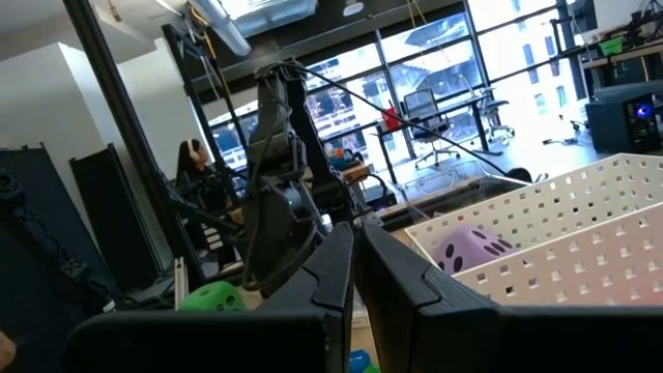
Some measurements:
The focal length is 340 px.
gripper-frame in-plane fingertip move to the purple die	Right 135 mm, then down 125 mm
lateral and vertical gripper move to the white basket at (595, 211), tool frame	Right 317 mm, then down 121 mm
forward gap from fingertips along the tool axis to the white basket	283 mm
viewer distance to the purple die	346 mm
